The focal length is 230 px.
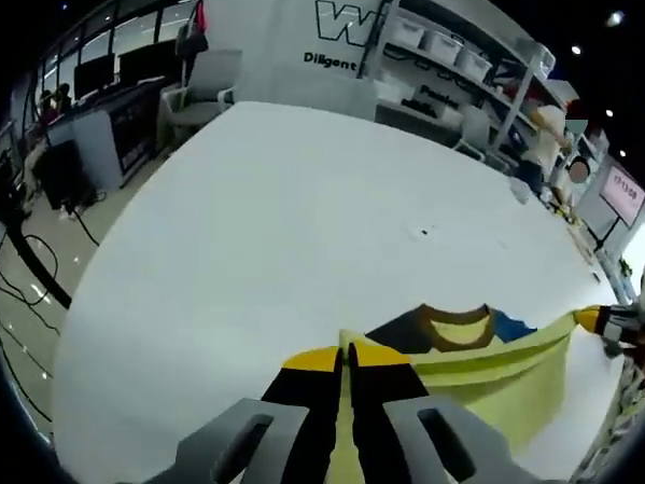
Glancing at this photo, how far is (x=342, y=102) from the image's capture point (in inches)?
31.26

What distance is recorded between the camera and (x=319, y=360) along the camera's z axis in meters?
0.091

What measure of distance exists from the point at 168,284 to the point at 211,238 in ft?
0.259

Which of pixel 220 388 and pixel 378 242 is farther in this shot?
pixel 378 242

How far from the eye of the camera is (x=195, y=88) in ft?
4.595

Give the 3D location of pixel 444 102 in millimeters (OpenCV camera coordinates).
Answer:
(1392, -1631, 2022)

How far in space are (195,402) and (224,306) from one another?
0.100 meters

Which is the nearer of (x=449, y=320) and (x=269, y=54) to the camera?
(x=449, y=320)

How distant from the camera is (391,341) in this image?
0.207 m

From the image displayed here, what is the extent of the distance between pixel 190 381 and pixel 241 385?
48 mm

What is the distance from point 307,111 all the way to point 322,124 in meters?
0.138

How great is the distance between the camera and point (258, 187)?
344 mm

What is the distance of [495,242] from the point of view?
1.270 ft

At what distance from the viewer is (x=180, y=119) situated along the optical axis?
49.87 inches

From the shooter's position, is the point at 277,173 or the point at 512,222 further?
the point at 512,222

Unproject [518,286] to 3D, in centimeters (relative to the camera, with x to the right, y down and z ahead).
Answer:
(36.9, 8.4, 30.8)

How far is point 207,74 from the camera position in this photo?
1345 mm
